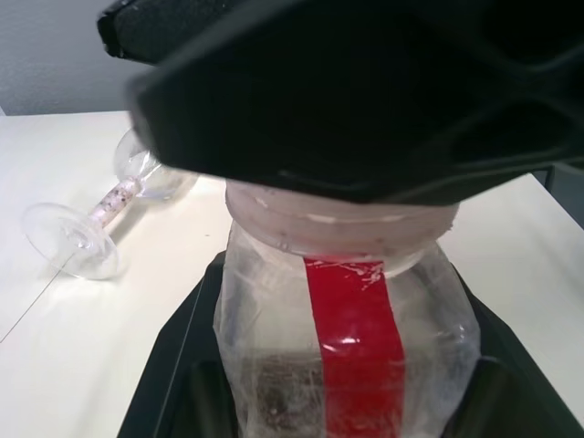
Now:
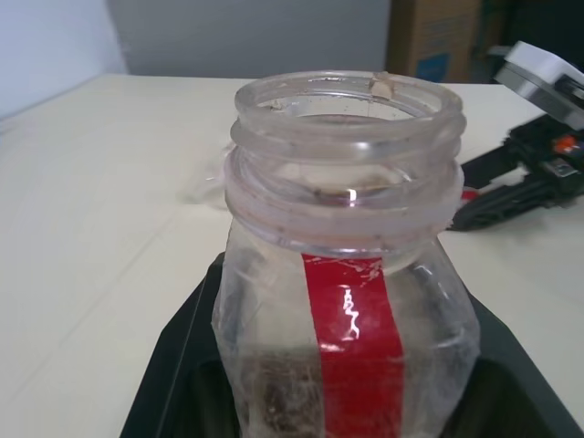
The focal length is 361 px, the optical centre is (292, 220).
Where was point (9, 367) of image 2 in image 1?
out of view
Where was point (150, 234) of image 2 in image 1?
[4, 330]
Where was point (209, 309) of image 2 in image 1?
on the gripper
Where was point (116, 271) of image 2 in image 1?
out of view
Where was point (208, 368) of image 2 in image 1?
on the gripper
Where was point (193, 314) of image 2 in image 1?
on the gripper
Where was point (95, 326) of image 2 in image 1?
out of view
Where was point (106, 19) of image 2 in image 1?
out of view
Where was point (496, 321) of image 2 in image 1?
on the gripper
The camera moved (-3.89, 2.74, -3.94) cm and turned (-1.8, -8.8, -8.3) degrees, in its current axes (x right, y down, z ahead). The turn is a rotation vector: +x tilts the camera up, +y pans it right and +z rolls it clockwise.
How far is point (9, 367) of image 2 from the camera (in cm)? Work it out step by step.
Same point in image 1: out of view, so can't triangulate
Estimated depth: about 20.6 cm
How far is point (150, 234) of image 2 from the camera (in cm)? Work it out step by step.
Same point in image 1: (4, 330)
Lens distortion: too large to triangulate
Estimated depth: about 29.6 cm
